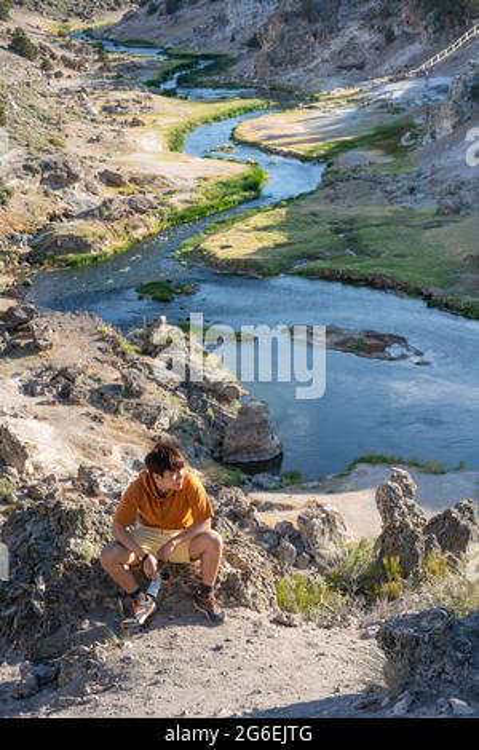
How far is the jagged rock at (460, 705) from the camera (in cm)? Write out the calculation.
Edge pixels: (448, 701), (475, 712)
Real size ≈ 22.1 cm
Size in the image = √((475 − 448)² + (712 − 701)²) = 29 px
Focal length ≈ 1090 px
Depth = focal length × real size ÷ size in the image = 1090 × 22.1 ÷ 29 = 830.7 cm
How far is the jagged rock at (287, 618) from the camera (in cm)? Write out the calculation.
Edge pixels: (271, 616), (301, 622)
Real size ≈ 33.5 cm
Size in the image = √((301 − 271)² + (622 − 616)²) = 31 px
Depth = focal length × real size ÷ size in the image = 1090 × 33.5 ÷ 31 = 1177.9 cm
